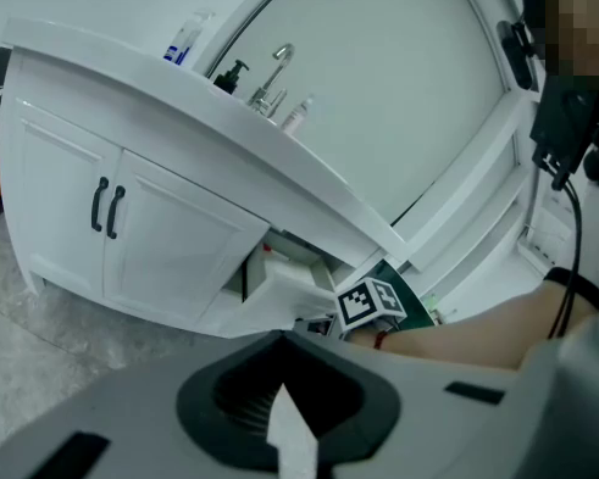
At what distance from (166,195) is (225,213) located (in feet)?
0.358

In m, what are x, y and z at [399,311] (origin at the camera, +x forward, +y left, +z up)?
(0.252, -0.152, -0.108)

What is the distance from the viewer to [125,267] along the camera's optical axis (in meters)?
0.319

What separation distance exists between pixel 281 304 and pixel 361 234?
249 millimetres

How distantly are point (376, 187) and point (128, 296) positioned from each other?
136.5 cm

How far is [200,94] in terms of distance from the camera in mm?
171

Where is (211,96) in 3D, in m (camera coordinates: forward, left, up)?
(0.176, 0.103, 0.175)

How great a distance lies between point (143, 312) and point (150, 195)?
1.309ft

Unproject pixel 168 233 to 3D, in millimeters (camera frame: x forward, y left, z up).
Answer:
(309, 253, 13)

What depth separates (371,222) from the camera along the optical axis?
36.8cm

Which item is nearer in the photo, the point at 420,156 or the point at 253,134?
the point at 253,134

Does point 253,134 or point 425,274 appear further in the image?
point 425,274

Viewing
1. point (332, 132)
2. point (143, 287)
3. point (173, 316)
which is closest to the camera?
point (143, 287)

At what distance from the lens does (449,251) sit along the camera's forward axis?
1820 millimetres

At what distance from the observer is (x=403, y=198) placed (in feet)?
4.249

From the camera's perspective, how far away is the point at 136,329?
19.41 inches

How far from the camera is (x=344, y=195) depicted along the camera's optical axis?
31.3 centimetres

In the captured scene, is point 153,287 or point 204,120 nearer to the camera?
point 204,120

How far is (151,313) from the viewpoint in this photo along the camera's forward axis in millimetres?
429

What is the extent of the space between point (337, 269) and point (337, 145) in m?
0.716

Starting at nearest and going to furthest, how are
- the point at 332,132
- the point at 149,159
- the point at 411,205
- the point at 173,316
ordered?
the point at 149,159 < the point at 173,316 < the point at 332,132 < the point at 411,205

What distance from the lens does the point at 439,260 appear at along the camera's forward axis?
73.90 inches

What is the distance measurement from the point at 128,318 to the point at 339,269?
0.795 m
